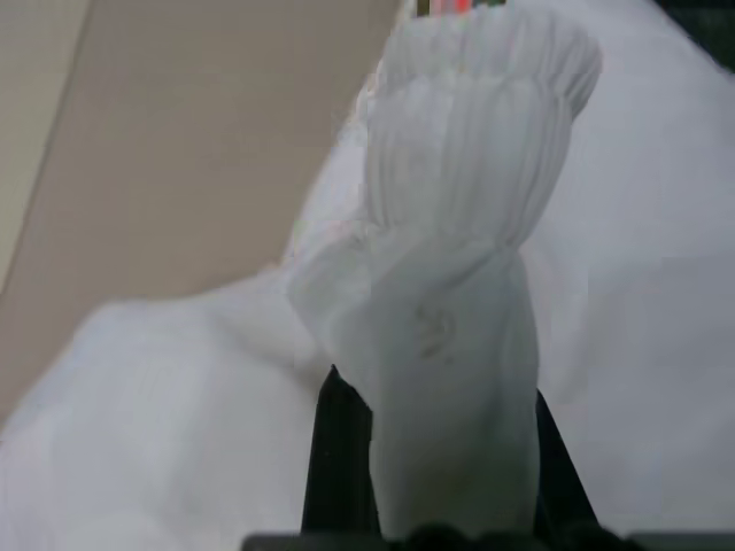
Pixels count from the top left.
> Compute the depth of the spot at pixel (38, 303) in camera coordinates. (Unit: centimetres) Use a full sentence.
The spot at pixel (38, 303) has a depth from the camera of 22.8 centimetres.
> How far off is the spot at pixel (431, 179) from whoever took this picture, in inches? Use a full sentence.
The range from the camera to the spot at pixel (431, 179) is 2.7 inches.
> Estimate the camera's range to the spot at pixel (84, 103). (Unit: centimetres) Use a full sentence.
Relative to the camera, the spot at pixel (84, 103) sits at a depth of 29.7 centimetres.
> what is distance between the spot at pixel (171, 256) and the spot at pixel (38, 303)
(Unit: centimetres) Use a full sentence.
Going straight from the spot at pixel (171, 256) to the spot at pixel (38, 303) covers 7.4 centimetres.
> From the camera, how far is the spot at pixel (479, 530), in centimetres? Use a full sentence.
The spot at pixel (479, 530) is at a depth of 6.3 centimetres.
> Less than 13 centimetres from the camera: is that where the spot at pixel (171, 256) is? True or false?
False.
